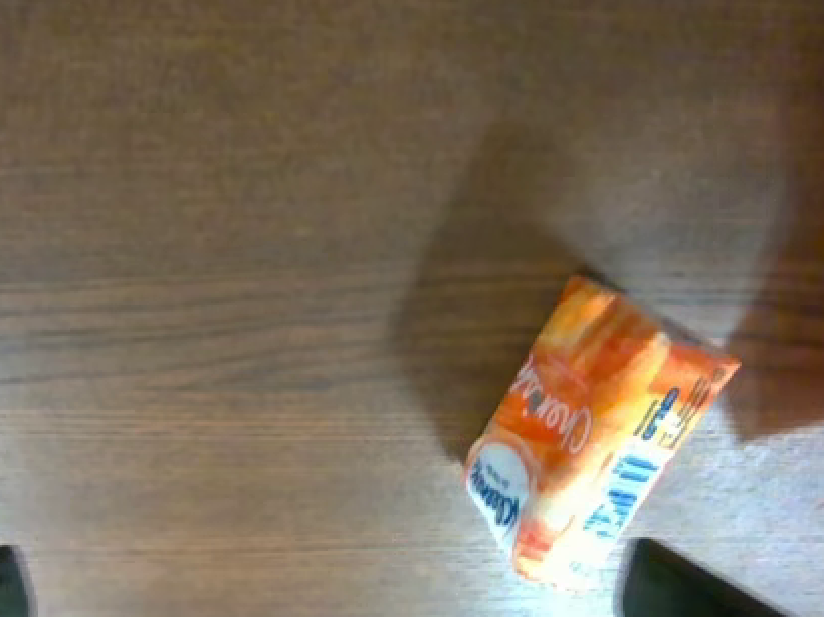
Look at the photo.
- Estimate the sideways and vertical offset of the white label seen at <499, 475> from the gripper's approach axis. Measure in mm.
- 51 mm to the right, 46 mm down.
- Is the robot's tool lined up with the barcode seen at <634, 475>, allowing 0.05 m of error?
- No.
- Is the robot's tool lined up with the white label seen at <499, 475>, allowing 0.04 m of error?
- No.
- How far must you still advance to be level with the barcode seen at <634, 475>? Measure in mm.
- 61 mm.
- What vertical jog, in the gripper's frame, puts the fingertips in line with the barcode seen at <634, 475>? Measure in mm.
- 28 mm down.
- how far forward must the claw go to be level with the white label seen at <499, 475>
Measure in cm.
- 8.5 cm.
